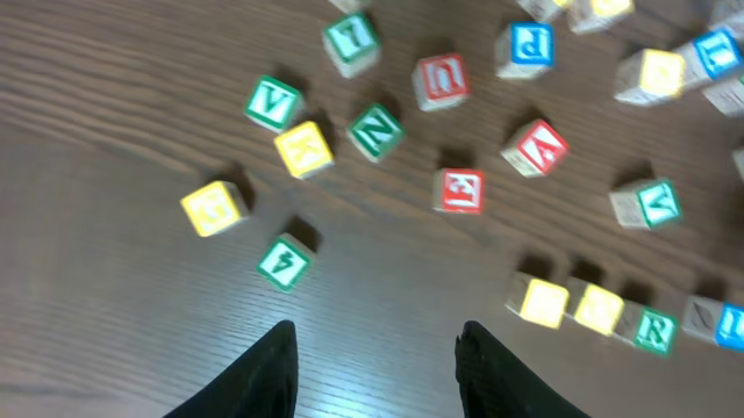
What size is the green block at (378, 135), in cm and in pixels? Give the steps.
Physical span ≈ 3.3 cm
Opposite edges: (359, 116), (392, 149)
Apparent span = √((392 - 359)² + (149 - 116)²) = 47 px
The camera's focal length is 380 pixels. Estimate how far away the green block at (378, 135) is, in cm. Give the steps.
Distance = focal length × physical span / apparent span = 380 × 3.3 / 47 = 26.7 cm
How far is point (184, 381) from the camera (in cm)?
29.0
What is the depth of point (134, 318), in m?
0.287
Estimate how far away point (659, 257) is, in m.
0.312
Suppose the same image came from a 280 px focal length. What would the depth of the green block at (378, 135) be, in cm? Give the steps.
Distance = focal length × physical span / apparent span = 280 × 3.3 / 47 = 19.7 cm
